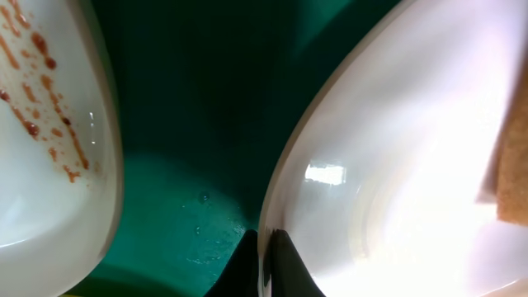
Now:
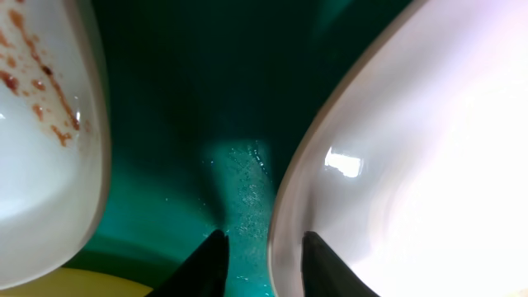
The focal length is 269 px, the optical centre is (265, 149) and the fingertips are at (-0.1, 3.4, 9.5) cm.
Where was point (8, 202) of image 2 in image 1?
[10, 233]
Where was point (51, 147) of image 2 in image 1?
[61, 183]
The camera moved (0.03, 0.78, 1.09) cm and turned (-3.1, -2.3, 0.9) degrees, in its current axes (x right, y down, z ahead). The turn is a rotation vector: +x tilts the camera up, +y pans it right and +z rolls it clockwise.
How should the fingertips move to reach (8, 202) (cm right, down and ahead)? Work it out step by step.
Match in image 1: (10, 233)
Lens distortion: small
Without the rotation = (10, 233) rotated by (3.1, 2.3, -0.9) degrees = (35, 218)
Shift in x = 35 - 8 = 27 px
Pixels from centre = 35 - 265 = -230 px
Depth = (focal length * move right - pixels from centre * move ahead) / shift = (269 * 0.03 - (-230) * 1.09) / 27 = (8.07 - (-250.7)) / 27 = 258.77 / 27 = 9.6 cm
Right of the camera = (x - centre x) * depth / focal length = (8 - 265) * 9.6 / 269 = -9.2 cm
Down from the camera = (y - centre y) * depth / focal length = (202 - 149) * 9.6 / 269 = 1.9 cm
From the fingertips = (right, down, depth) - fingertips = (-9.2, 1.9, 9.6) - (-0.1, 3.4, 9.5) = (-9.1, -1.5, 0.1) cm
Would the fingertips close on that exact spot? no
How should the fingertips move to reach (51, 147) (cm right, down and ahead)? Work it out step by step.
Match in image 1: (61, 183)
Lens distortion: small
Without the rotation = (61, 183) rotated by (3.1, 2.3, -0.9) degrees = (79, 171)
Shift in x = 79 - 51 = 28 px
Pixels from centre = 79 - 265 = -186 px
Depth = (focal length * move right - pixels from centre * move ahead) / shift = (269 * 0.03 - (-186) * 1.09) / 28 = (8.07 - (-202.74)) / 28 = 210.81 / 28 = 7.5 cm
Right of the camera = (x - centre x) * depth / focal length = (51 - 265) * 7.5 / 269 = -6.0 cm
Down from the camera = (y - centre y) * depth / focal length = (147 - 149) * 7.5 / 269 = -0.1 cm
From the fingertips = (right, down, depth) - fingertips = (-6.0, -0.1, 7.5) - (-0.1, 3.4, 9.5) = (-5.9, -3.5, -2.0) cm
Would the fingertips close on that exact spot? no
